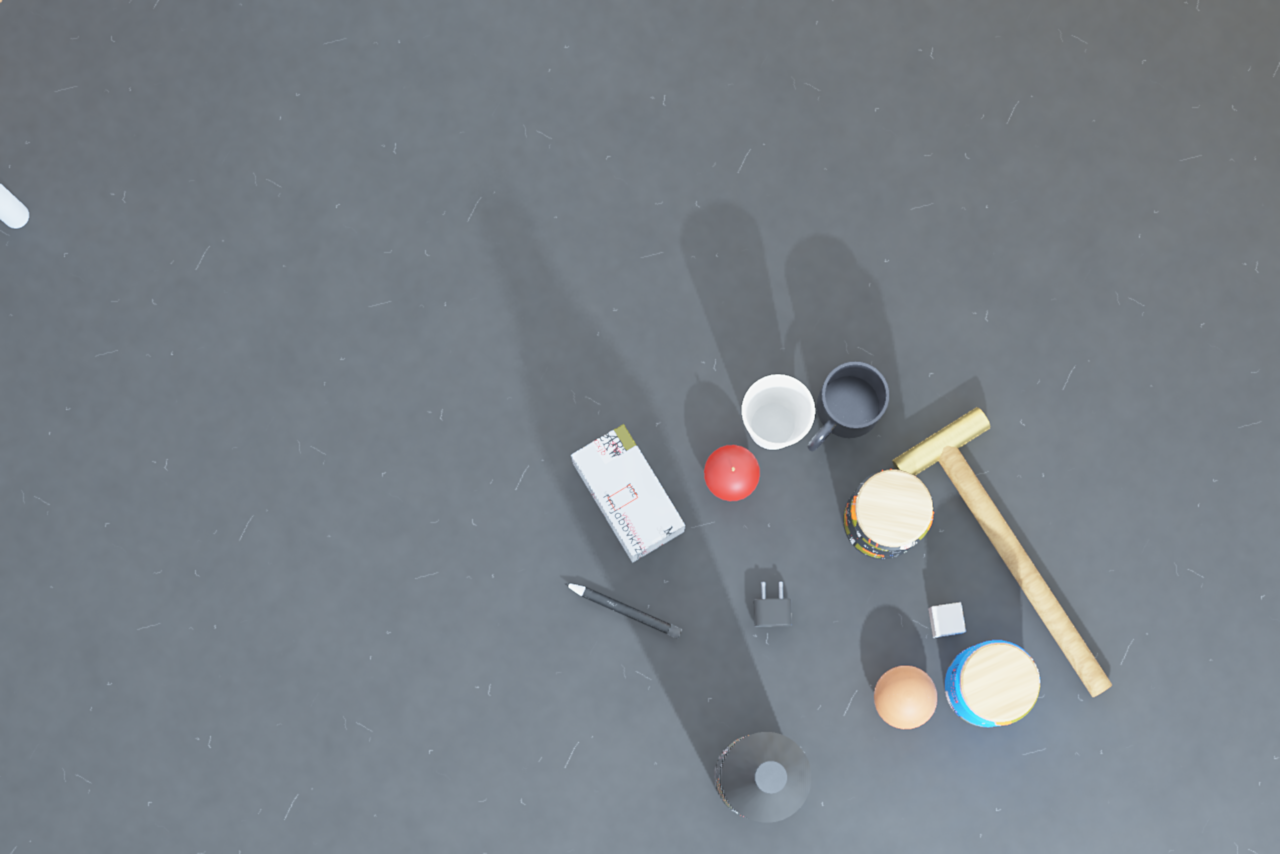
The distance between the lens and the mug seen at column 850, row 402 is 2.62 metres.
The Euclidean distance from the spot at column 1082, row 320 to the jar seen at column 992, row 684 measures 0.44 metres.
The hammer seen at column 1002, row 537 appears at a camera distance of 2.57 metres.
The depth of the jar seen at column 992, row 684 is 2.46 metres.
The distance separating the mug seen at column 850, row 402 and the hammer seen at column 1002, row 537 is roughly 0.22 metres.
